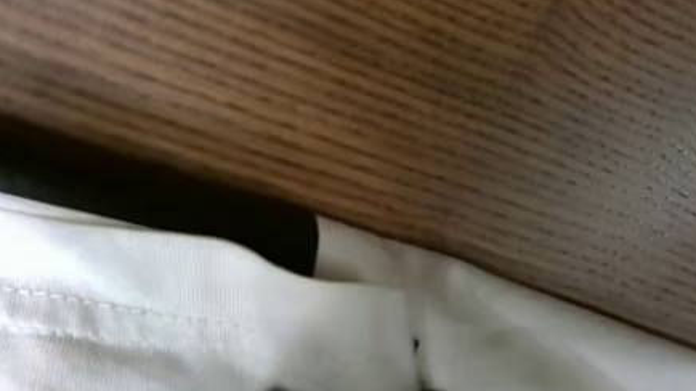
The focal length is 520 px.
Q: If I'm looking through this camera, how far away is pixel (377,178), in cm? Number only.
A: 10.3
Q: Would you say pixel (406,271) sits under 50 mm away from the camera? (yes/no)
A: no
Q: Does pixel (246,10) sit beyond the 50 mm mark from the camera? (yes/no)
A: yes
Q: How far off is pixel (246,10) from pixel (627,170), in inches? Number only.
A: 3.3
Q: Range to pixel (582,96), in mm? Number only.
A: 103
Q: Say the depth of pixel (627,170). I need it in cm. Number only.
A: 11.0
